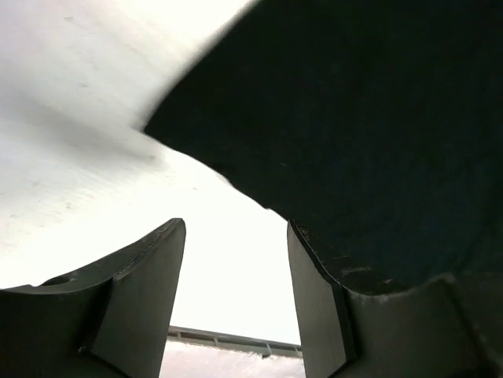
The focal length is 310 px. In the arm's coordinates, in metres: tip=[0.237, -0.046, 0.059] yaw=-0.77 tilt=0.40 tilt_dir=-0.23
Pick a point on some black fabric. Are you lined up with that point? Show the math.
Black fabric: at (350, 114)
Going straight down, the gripper lands at: (210, 174)
Error right in the picture ≈ 0.087 m
Error up in the picture ≈ 0.026 m
Picture right, in the arm's axes = (cos(yaw), sin(yaw)) = (cos(-0.77), sin(-0.77)) = (0.718, -0.696)
Picture up, in the arm's axes = (-sin(yaw), cos(yaw)) = (0.696, 0.718)
Move = error right × picture right + error up × picture up = 0.087 × (0.718, -0.696) + 0.026 × (0.696, 0.718) = (0.081, -0.042) m
New position = tip + move = (0.237, -0.046) + (0.081, -0.042) = (0.318, -0.088) m
Distance to move = √(0.081² + (-0.042)²) = 0.091 m
Lined up (within 0.02 m)? 0.091 ≥ 0.02, so no
